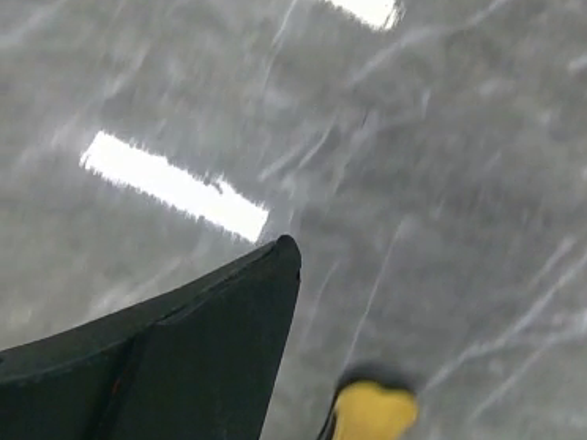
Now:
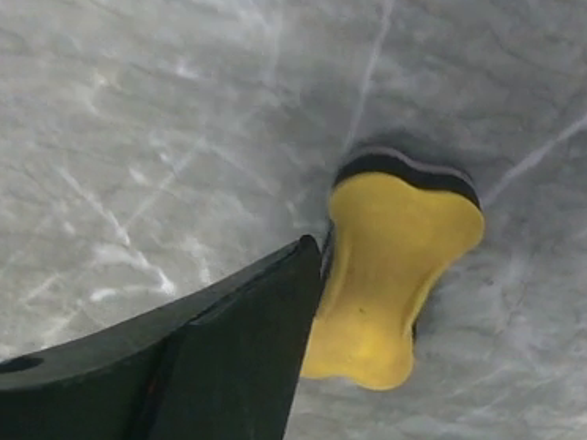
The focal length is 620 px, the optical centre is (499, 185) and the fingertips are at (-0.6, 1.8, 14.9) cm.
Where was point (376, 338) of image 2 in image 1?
out of view
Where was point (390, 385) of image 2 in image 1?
out of view
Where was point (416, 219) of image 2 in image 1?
[380, 410]
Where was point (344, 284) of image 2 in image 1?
out of view
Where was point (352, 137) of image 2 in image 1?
[347, 363]
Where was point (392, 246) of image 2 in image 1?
[365, 428]
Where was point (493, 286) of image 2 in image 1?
out of view
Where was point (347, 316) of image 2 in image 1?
out of view
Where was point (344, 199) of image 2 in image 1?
[344, 400]
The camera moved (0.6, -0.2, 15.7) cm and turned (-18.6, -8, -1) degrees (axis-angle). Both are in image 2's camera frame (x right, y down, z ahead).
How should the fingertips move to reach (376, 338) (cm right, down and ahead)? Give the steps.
Same point in image 1: out of view, so can't triangulate
Depth: about 17.3 cm
Right of the camera = (x - centre x) * depth / focal length = (376 - 499) * 17.3 / 620 = -3.4 cm
Down from the camera = (y - centre y) * depth / focal length = (338 - 185) * 17.3 / 620 = 4.3 cm
From the fingertips = (right, down, depth) - fingertips = (-3.4, 4.3, 17.3) - (-0.6, 1.8, 14.9) = (-2.8, 2.5, 2.4) cm
Is that point where the fingertips would close? no
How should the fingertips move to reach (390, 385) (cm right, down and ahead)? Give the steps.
Same point in image 1: out of view, so can't triangulate
Depth: about 18.3 cm
Right of the camera = (x - centre x) * depth / focal length = (390 - 499) * 18.3 / 620 = -3.2 cm
Down from the camera = (y - centre y) * depth / focal length = (385 - 185) * 18.3 / 620 = 5.9 cm
From the fingertips = (right, down, depth) - fingertips = (-3.2, 5.9, 18.3) - (-0.6, 1.8, 14.9) = (-2.6, 4.1, 3.4) cm
Is that point where the fingertips would close? no
